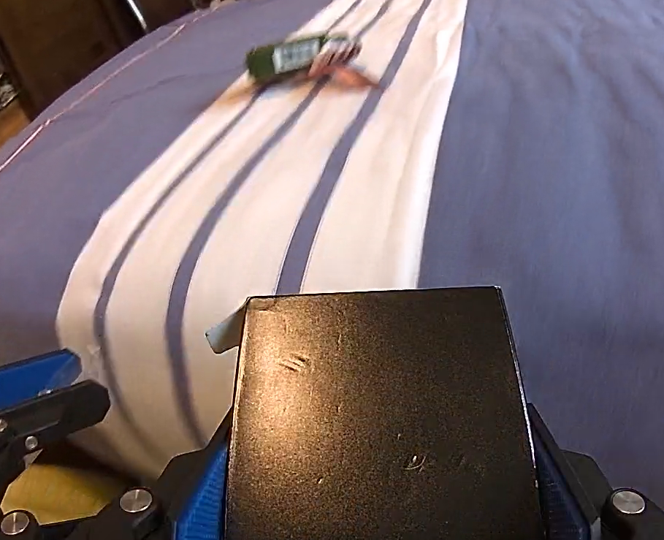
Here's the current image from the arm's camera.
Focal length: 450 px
> Given the spot at pixel (654, 519) and the spot at pixel (438, 413), return the one farther from the camera.
The spot at pixel (438, 413)
> What's the z-distance of the black box at (379, 427) from the camera? Roughly is fine.
9 cm
> Which of these two is further from the camera: the spot at pixel (174, 23), the spot at pixel (449, 528)?
The spot at pixel (174, 23)
